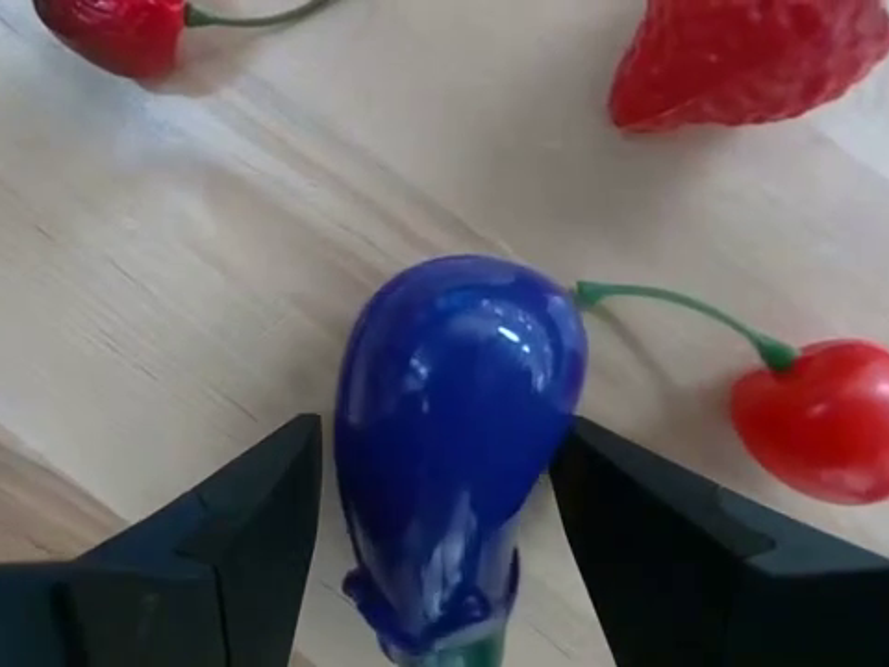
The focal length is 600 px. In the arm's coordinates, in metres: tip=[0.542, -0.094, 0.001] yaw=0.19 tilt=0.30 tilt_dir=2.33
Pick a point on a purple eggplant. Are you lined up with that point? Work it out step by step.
Purple eggplant: pixel (458, 436)
Spot straight below the gripper: (443, 438)
Offset right in the image: about 0.003 m
Offset up in the image: about 0.006 m
Image right, in the arm's axes = (cos(yaw), sin(yaw)) = (cos(0.19), sin(0.19)) = (0.982, 0.189)
Image up, in the arm's axes = (-sin(yaw), cos(yaw)) = (-0.189, 0.982)
Move = offset right * image right + offset up * image up = 0.003 * (0.982, 0.189) + 0.006 * (-0.189, 0.982) = (0.002, 0.006) m
Target = tip + move = (0.542, -0.094) + (0.002, 0.006) = (0.544, -0.088) m
Distance to move = sqrt(0.002^2 + 0.006^2) = 0.006 m
Lined up (within 0.02 m)? 0.006 < 0.02, so yes
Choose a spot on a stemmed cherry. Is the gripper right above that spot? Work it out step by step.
Stemmed cherry: pixel (830, 417)
Spot straight below the gripper: (443, 438)
Offset right in the image: about 0.056 m
Offset up in the image: about 0.010 m
Image right, in the arm's axes = (cos(yaw), sin(yaw)) = (cos(0.19), sin(0.19)) = (0.982, 0.189)
Image up, in the arm's axes = (-sin(yaw), cos(yaw)) = (-0.189, 0.982)
Move = offset right * image right + offset up * image up = 0.056 * (0.982, 0.189) + 0.010 * (-0.189, 0.982) = (0.053, 0.020) m
Target = tip + move = (0.542, -0.094) + (0.053, 0.020) = (0.595, -0.074) m
Distance to move = sqrt(0.053^2 + 0.020^2) = 0.057 m
Lined up (within 0.02 m)? 0.057 >= 0.02, so no
